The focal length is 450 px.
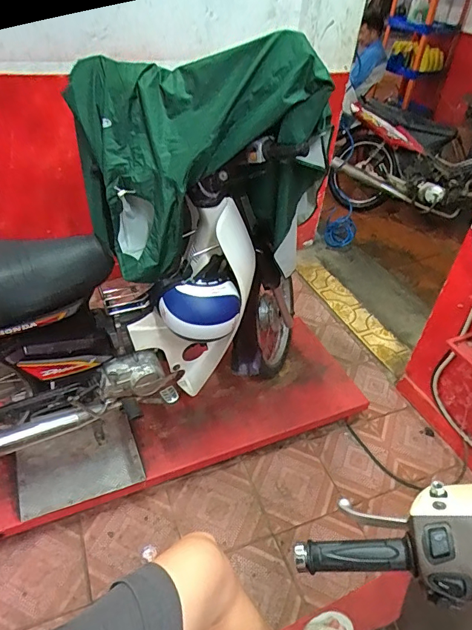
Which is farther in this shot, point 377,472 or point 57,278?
point 377,472

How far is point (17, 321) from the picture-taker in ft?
4.23

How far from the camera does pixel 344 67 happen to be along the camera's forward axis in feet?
7.47

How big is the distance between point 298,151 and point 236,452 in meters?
1.12

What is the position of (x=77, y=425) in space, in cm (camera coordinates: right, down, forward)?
(-52.5, 36.7, 149.0)

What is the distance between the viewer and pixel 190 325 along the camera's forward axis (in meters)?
1.36

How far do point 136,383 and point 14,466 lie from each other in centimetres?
53.6

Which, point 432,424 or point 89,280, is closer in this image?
point 89,280

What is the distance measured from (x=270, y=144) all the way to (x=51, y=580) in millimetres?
1463

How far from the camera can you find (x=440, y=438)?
1.91 m

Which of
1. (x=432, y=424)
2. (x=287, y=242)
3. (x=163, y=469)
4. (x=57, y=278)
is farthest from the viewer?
(x=432, y=424)

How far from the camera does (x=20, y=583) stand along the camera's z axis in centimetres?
140.9

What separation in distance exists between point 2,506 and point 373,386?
1588 mm

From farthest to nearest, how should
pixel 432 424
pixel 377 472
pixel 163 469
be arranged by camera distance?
pixel 432 424
pixel 377 472
pixel 163 469

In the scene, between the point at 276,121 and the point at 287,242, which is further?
the point at 287,242

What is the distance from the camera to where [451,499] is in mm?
492

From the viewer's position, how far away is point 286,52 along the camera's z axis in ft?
3.32

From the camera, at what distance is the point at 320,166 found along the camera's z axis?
120.3cm

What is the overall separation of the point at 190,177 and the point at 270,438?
3.413ft

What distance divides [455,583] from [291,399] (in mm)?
1425

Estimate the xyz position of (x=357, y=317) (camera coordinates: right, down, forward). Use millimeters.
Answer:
(673, 12, 2487)

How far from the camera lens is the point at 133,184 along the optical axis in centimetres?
134.7

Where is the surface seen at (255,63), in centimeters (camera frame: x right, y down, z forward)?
(4.7, -59.8, 107.0)
